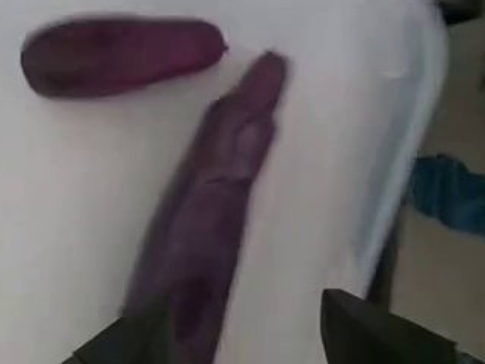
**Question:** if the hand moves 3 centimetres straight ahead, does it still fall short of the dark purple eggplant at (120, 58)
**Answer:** Yes.

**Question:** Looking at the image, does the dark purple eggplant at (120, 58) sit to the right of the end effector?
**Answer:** No.

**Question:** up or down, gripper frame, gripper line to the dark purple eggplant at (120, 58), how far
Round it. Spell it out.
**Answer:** Up: five centimetres.

